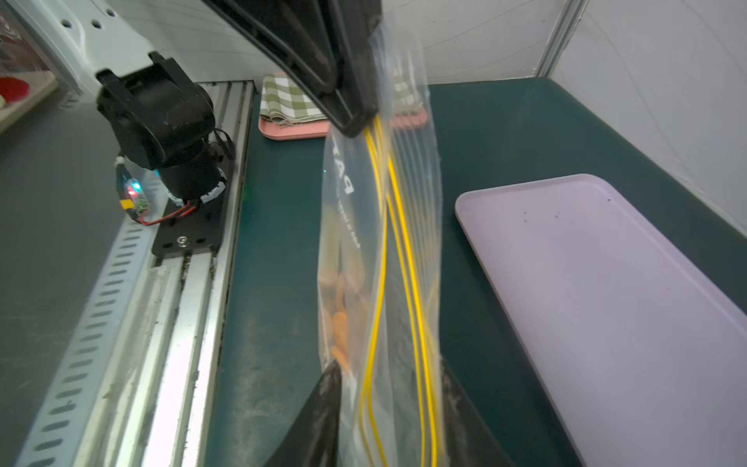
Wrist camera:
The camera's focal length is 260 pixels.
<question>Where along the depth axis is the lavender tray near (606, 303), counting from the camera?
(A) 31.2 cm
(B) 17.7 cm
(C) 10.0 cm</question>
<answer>A</answer>
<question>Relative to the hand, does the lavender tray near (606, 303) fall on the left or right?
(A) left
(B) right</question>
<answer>B</answer>
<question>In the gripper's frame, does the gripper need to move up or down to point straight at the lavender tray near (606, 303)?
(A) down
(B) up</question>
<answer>A</answer>
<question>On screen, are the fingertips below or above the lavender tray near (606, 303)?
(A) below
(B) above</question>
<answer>A</answer>
